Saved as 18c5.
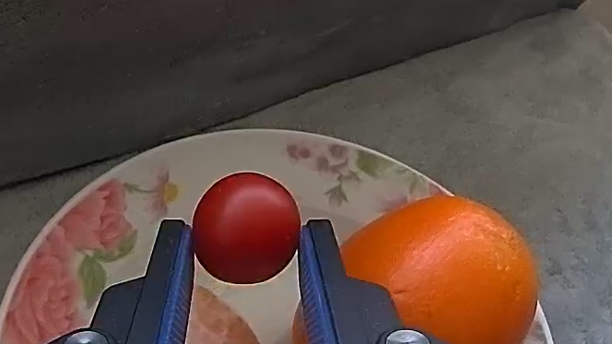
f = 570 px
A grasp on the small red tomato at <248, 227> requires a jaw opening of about 23 millimetres.
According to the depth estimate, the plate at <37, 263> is 158 millimetres from the camera.
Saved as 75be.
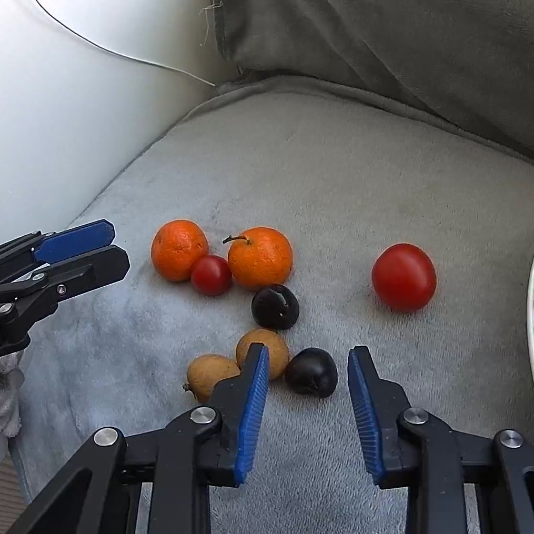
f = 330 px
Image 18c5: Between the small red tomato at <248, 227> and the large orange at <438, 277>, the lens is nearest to the small red tomato.
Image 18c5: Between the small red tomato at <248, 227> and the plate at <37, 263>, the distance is 82 millimetres.
